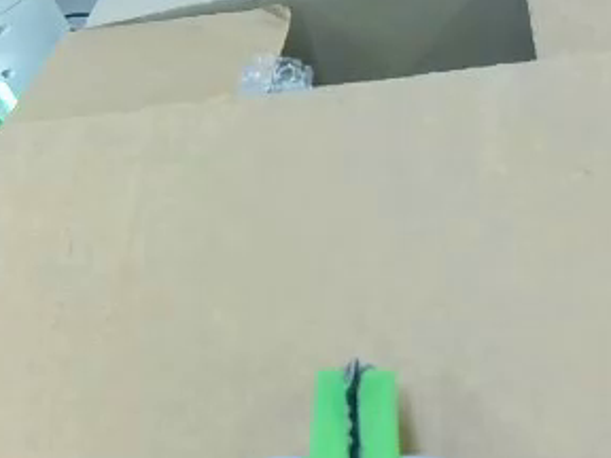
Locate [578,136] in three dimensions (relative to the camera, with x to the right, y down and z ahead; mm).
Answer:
(67, -22, 181)

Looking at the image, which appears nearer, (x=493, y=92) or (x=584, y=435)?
(x=584, y=435)

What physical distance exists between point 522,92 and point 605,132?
0.079 feet

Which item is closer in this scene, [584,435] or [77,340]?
[584,435]

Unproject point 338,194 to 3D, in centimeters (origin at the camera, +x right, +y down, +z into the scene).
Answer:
(0.8, -0.9, 18.9)

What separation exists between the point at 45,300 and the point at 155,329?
3.7 cm

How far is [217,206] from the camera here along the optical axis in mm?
195

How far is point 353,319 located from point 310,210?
3.3 cm

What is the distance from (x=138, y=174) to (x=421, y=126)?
76 mm

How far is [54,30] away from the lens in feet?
2.307

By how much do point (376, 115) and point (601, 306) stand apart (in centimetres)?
7.5

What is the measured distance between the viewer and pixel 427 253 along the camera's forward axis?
0.175 meters

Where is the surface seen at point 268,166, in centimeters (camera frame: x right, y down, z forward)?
(-1.0, -1.6, 19.8)

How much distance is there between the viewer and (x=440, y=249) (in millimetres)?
175

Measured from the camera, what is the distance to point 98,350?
0.185 metres

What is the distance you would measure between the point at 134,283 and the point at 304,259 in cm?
4.4

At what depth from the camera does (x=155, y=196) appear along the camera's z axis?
20.1 cm

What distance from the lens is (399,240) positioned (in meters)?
0.178

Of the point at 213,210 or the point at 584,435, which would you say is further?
the point at 213,210

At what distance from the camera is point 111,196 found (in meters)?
0.205

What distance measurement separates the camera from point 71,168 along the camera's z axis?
214 mm
